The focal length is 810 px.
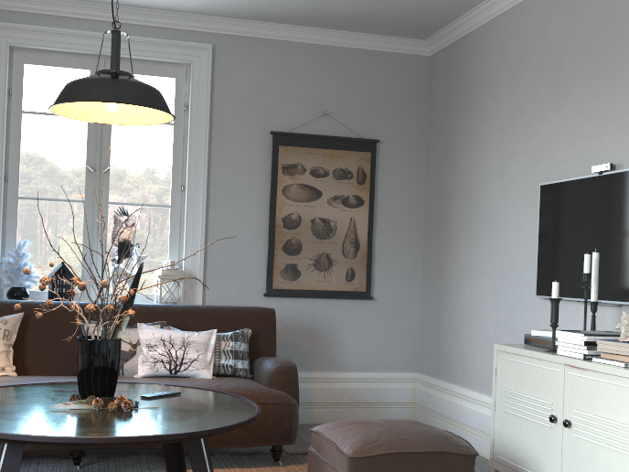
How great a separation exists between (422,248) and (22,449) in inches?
144

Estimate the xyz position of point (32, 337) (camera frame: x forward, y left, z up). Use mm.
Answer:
(4535, 1601, -578)

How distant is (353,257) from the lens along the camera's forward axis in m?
5.72

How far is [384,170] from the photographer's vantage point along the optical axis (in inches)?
230

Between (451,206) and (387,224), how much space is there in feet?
1.76

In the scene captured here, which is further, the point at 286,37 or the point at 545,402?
the point at 286,37

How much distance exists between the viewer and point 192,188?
5.45m

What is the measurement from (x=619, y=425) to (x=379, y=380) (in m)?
2.95

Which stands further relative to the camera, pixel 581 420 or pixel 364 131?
pixel 364 131

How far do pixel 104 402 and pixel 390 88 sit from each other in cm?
350

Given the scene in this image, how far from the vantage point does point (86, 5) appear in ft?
17.2

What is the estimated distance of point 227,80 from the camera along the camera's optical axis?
5548mm

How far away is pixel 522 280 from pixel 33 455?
2.86m

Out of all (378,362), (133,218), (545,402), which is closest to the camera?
(545,402)

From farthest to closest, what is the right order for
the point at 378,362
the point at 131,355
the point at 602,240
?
the point at 378,362, the point at 131,355, the point at 602,240

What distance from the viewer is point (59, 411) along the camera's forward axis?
305 cm

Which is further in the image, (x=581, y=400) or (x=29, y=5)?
(x=29, y=5)

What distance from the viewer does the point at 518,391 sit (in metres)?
3.55

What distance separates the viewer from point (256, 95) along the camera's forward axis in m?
5.60

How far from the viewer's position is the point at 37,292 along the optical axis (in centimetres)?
520

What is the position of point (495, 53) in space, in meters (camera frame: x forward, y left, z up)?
(5.02, -1.10, 1.11)

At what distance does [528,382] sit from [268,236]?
2.53m

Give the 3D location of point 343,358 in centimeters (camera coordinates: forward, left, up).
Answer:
(572, -20, -86)
